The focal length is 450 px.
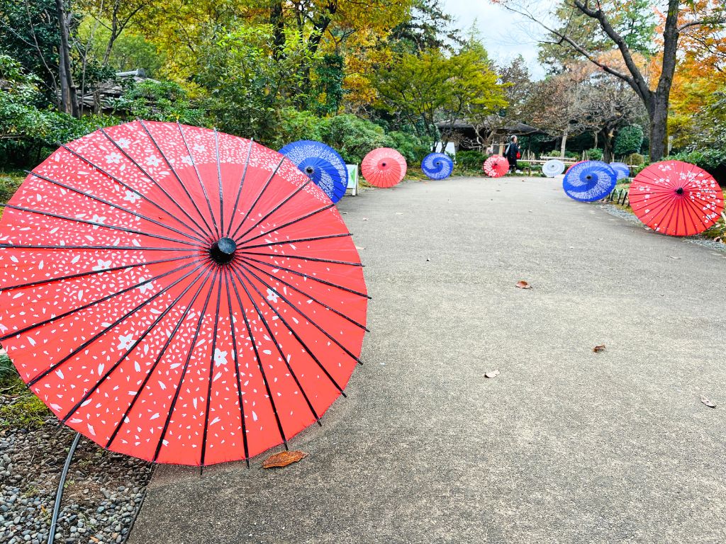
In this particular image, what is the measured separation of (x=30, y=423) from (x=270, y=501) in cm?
139

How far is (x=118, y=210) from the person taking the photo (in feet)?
5.78

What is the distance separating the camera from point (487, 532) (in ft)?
6.07

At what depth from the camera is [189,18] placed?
14555mm

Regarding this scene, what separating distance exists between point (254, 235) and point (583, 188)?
1207 cm

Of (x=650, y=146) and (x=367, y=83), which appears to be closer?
(x=650, y=146)

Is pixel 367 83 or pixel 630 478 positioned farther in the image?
pixel 367 83

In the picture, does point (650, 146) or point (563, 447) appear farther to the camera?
point (650, 146)

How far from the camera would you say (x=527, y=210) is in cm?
1059

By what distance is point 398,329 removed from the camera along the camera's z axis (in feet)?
12.3

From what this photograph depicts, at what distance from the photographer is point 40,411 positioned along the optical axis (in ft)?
8.00

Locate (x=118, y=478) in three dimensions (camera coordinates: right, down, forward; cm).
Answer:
(-110, 93, 203)

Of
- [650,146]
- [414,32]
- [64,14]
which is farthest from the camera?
[414,32]

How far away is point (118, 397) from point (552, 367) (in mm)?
2727

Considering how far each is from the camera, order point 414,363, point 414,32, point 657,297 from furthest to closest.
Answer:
point 414,32
point 657,297
point 414,363

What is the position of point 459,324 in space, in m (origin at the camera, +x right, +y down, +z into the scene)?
(0.83, 0.45, 3.88)

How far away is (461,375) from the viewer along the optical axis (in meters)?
3.07

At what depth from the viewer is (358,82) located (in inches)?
811

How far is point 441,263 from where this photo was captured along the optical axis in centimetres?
577

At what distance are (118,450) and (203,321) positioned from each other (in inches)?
21.3

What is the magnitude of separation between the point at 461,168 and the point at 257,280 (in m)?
23.9

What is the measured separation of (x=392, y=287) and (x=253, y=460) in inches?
111

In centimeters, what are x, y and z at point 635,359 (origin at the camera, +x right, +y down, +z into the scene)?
(202, 65, 336)
